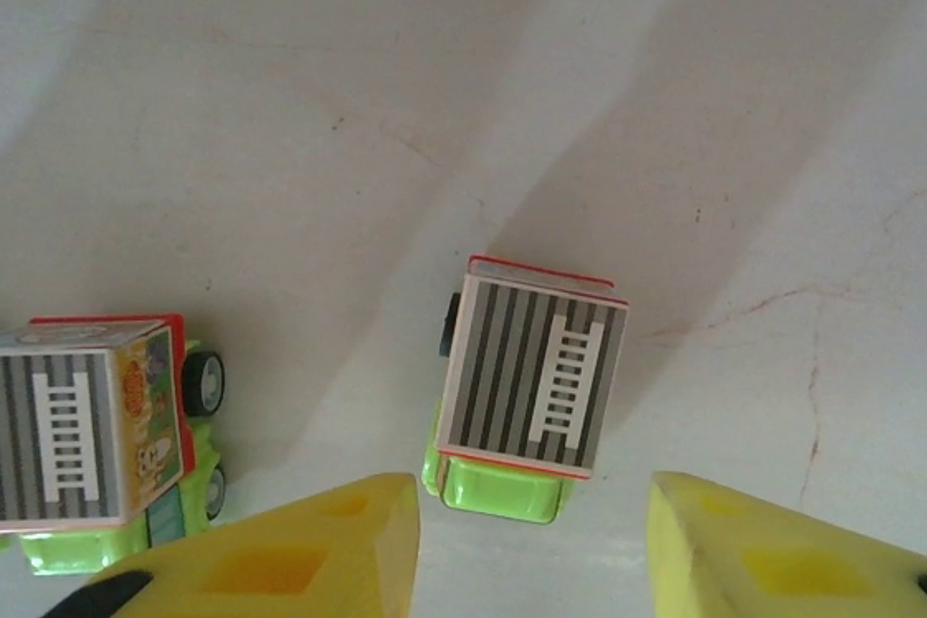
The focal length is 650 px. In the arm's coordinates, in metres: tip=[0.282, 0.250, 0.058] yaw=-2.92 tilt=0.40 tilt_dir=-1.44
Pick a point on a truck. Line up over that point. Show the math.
Truck: pixel (111, 471)
Spot straight below the gripper: (532, 484)
Offset right in the picture ≈ -0.065 m
Offset up in the picture ≈ 0.002 m
Picture right, in the arm's axes = (cos(yaw), sin(yaw)) = (cos(-2.92), sin(-2.92)) = (-0.976, -0.220)
Picture up, in the arm's axes = (-sin(yaw), cos(yaw)) = (0.220, -0.976)
Move = offset right × picture right + offset up × picture up = -0.065 × (-0.976, -0.220) + 0.002 × (0.220, -0.976) = (0.064, 0.012) m
New position = tip + move = (0.282, 0.250) + (0.064, 0.012) = (0.346, 0.262) m
Length of the move = √(0.064² + 0.012²) = 0.065 m
Lined up before moving (within 0.02 m)? 0.065 ≥ 0.02, so no
